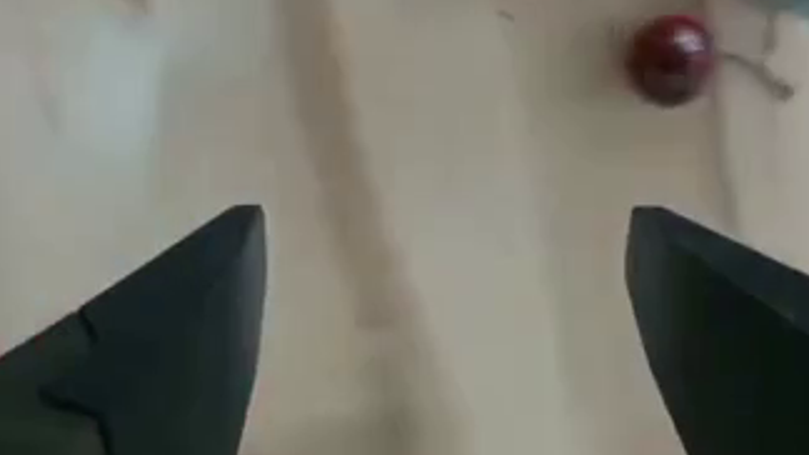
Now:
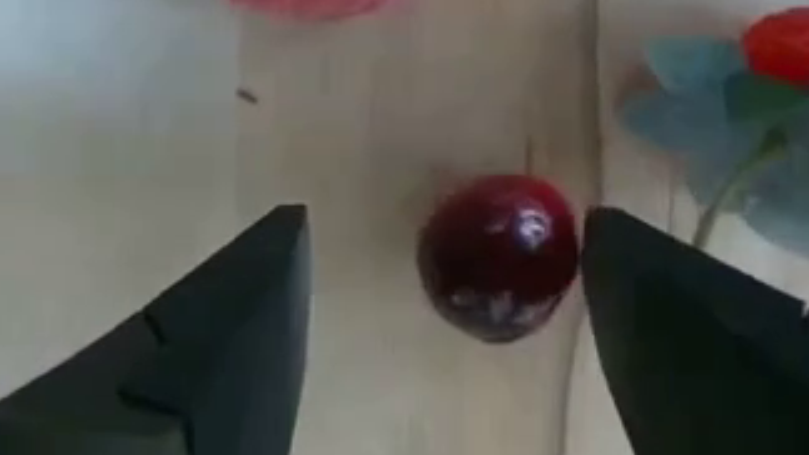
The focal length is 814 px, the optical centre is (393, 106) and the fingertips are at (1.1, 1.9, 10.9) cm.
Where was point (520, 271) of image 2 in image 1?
[687, 58]
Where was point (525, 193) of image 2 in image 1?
[680, 24]
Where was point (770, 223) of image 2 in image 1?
[807, 9]
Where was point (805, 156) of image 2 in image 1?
out of view
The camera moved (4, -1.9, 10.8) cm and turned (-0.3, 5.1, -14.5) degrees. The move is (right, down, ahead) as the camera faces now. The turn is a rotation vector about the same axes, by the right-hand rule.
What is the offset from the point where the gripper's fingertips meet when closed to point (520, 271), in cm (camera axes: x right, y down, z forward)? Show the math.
Match in image 1: (687, 58)
Lens distortion: small
Without the rotation = (687, 58) rotated by (0.3, -5.1, 14.5) degrees = (611, 119)
Parallax in y = 119 - 271 = -152 px
Pixels from centre = 119 - 106 = 13 px
Depth = (focal length · move down - pixels from centre · move ahead) / parallax = (814 · (-1.9) - 13 · 10.8) / (-152) = (-1546.6 - 140.4) / (-152) = -1687 / (-152) = 11.1 cm
Right of the camera = (x - centre x) · depth / focal length = (520 - 393) · 11.1 / 814 = 1.7 cm
Down from the camera = (y - centre y) · depth / focal length = (271 - 106) · 11.1 / 814 = 2.2 cm
Offset = (right, down, depth) - fingertips = (1.7, 2.2, 11.1) - (1.1, 1.9, 10.9) = (0.6, 0.3, 0.2) cm
Would closing now pinch that exact spot? yes
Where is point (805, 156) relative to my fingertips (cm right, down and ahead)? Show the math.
Match in image 1: out of view, so can't triangulate
Depth by eye ≈ 10.5 cm
Right of the camera = (x - centre x) · depth / focal length = (805 - 393) · 10.5 / 814 = 5.3 cm
Down from the camera = (y - centre y) · depth / focal length = (156 - 106) · 10.5 / 814 = 0.6 cm
Offset = (right, down, depth) - fingertips = (5.3, 0.6, 10.5) - (1.1, 1.9, 10.9) = (4.2, -1.3, -0.4) cm
Would closing now pinch that exact spot? maybe
